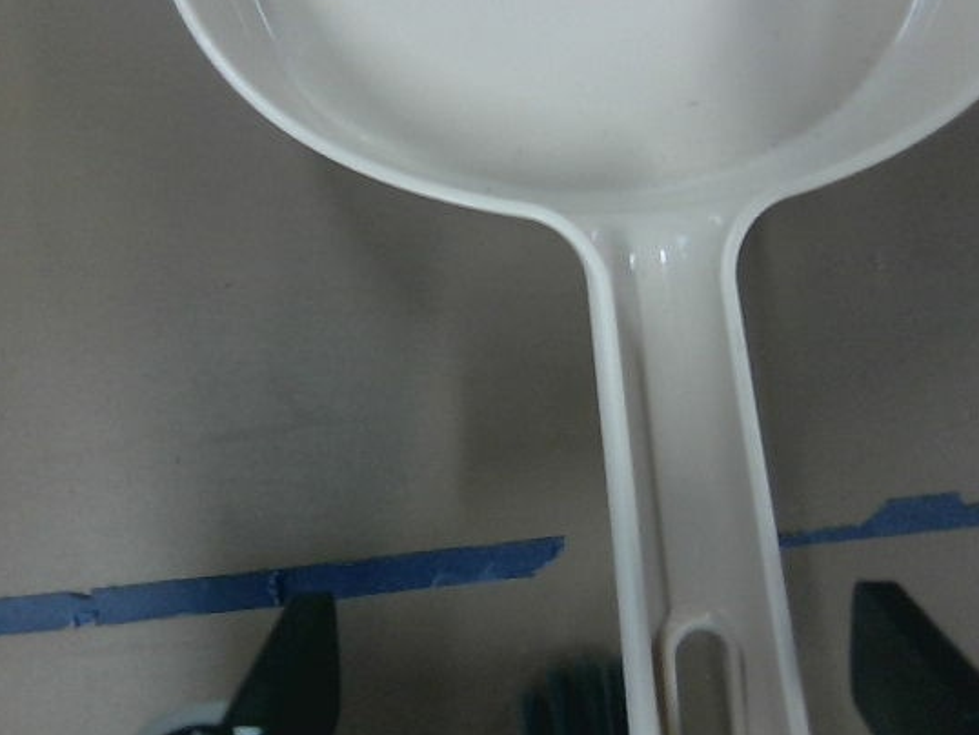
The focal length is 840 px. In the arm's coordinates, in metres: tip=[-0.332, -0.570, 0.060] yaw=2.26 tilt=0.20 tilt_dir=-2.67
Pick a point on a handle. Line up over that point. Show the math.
Handle: at (696, 548)
Spot straight below the gripper: (561, 544)
Error right in the picture: about 0.021 m
Error up in the picture: about 0.011 m
Picture right, in the arm's axes = (cos(yaw), sin(yaw)) = (cos(2.26), sin(2.26)) = (-0.636, 0.772)
Picture up, in the arm's axes = (-sin(yaw), cos(yaw)) = (-0.772, -0.636)
Move = error right * picture right + error up * picture up = 0.021 * (-0.636, 0.772) + 0.011 * (-0.772, -0.636) = (-0.022, 0.009) m
Goal = tip + move = (-0.332, -0.570) + (-0.022, 0.009) = (-0.354, -0.561) m
Distance to move = sqrt((-0.022)^2 + 0.009^2) = 0.024 m
Lined up before the move (within 0.02 m)? 0.024 >= 0.02, so no
